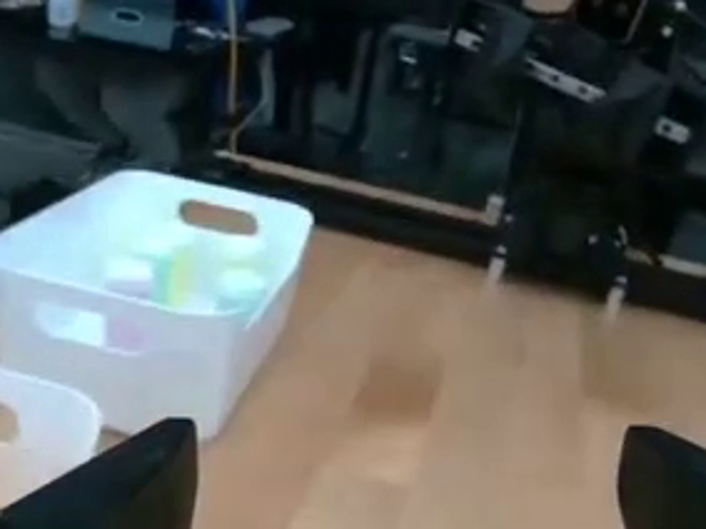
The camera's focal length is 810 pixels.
the point at column 637, row 3 range from camera: 54.8 cm.
the point at column 120, row 190 camera depth: 54.9 cm.
line length the point at column 240, row 213 to the point at column 637, row 3: 30.1 cm.
depth difference (the point at column 240, row 213 farther than the point at column 355, row 527): 19.9 cm.
the point at column 56, row 148 behind the point at column 512, row 410 (depth): 305.8 cm.
distance between the point at column 515, row 243 and the point at column 56, row 148: 322.1 cm.
